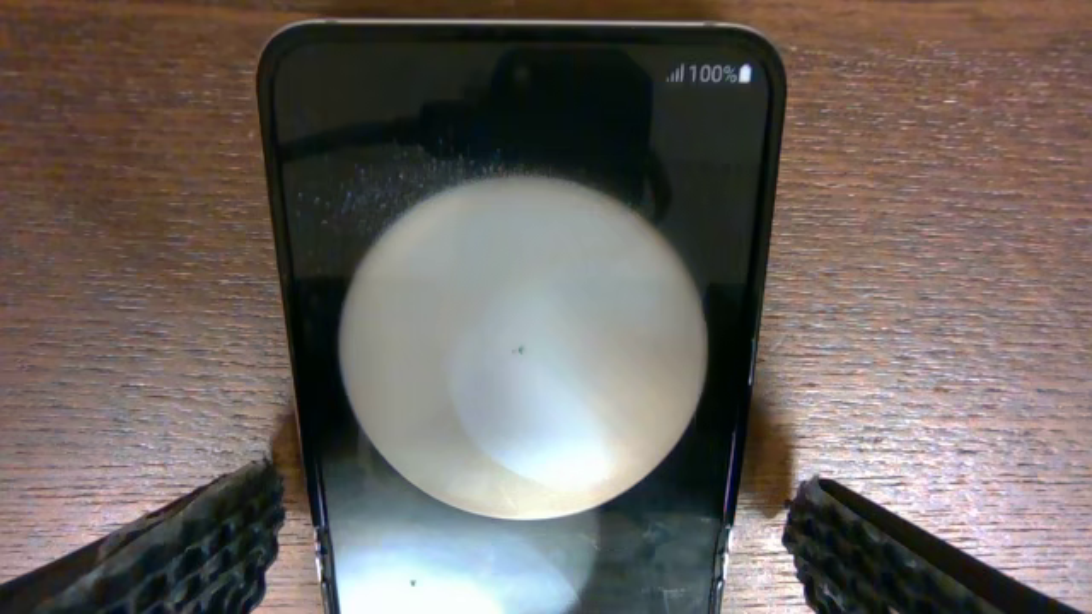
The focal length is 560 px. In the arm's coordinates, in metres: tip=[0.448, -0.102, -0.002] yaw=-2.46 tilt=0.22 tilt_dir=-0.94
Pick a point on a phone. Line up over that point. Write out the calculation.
Phone: pixel (415, 108)
Where the gripper would land: (541, 504)
Gap right in the picture ≈ -0.017 m
Gap up in the picture ≈ 0.064 m
Picture right, in the arm's axes = (cos(yaw), sin(yaw)) = (cos(-2.46), sin(-2.46)) = (-0.777, -0.630)
Picture up, in the arm's axes = (-sin(yaw), cos(yaw)) = (0.630, -0.777)
Move = gap right × picture right + gap up × picture up = -0.017 × (-0.777, -0.630) + 0.064 × (0.630, -0.777) = (0.054, -0.039) m
New position = tip + move = (0.448, -0.102) + (0.054, -0.039) = (0.502, -0.141) m
Length of the move = √(0.054² + (-0.039)²) = 0.067 m
Lined up already (within 0.02 m)? 0.067 ≥ 0.02, so no
